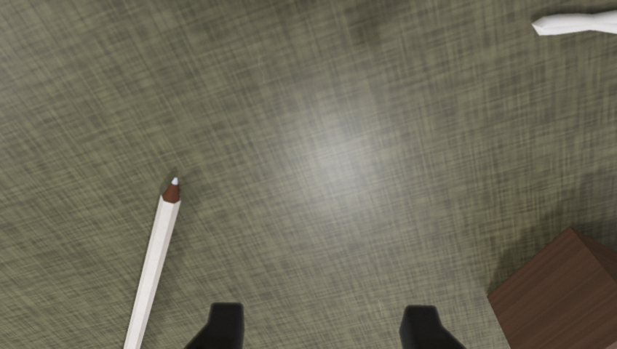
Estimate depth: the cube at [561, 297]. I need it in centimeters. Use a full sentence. From the lens, the cube at [561, 297] is about 19 centimeters away.
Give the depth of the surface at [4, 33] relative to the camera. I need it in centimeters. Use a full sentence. The camera sees the surface at [4, 33] at a depth of 15 centimeters.
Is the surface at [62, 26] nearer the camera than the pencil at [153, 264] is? yes
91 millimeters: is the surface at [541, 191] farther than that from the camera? yes
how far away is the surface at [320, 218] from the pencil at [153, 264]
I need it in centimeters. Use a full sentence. The segment joining the pencil at [153, 264] and the surface at [320, 218] has a length of 8 centimeters.
